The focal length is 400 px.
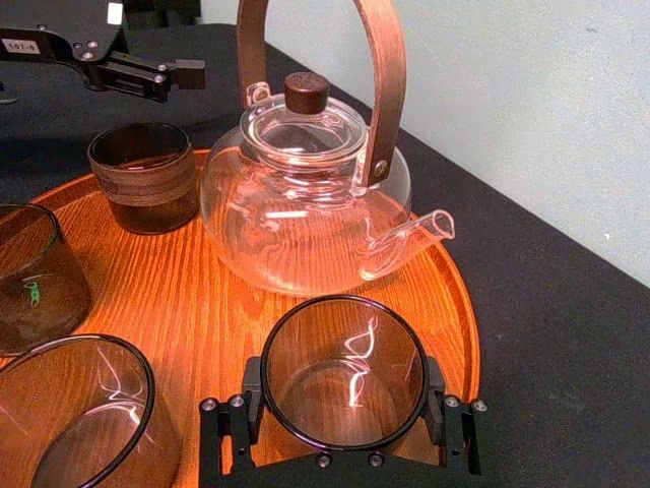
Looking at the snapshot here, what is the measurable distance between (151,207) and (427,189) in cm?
24.0

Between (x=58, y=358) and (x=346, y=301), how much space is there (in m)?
0.127

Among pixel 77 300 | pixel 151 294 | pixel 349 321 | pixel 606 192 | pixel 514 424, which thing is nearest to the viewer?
pixel 349 321

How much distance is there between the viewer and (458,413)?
0.150 metres

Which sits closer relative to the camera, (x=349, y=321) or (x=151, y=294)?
(x=349, y=321)

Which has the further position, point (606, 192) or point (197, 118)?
point (197, 118)

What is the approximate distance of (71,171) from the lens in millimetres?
365

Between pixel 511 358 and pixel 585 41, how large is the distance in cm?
22.9

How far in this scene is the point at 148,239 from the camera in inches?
11.85

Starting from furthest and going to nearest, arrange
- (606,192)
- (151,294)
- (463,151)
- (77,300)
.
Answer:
(463,151) > (606,192) > (151,294) > (77,300)

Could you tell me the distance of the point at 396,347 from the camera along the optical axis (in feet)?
0.603

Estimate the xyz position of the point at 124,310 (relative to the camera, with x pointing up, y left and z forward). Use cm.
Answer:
(-3.8, 12.8, 25.1)

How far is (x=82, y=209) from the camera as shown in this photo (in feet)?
1.052

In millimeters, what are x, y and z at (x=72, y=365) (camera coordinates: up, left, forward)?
(-51, 113, 176)

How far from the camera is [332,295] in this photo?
186 millimetres

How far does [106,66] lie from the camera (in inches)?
9.93

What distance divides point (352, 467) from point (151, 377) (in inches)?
3.37

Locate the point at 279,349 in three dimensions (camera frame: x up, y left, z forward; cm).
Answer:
(-4.5, 2.2, 18.1)

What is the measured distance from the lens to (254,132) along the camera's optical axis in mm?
240

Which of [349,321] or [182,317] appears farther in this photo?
[182,317]

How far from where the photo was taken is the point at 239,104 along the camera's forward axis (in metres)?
0.490

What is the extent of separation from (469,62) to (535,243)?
17.6 centimetres

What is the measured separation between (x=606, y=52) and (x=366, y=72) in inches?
10.86
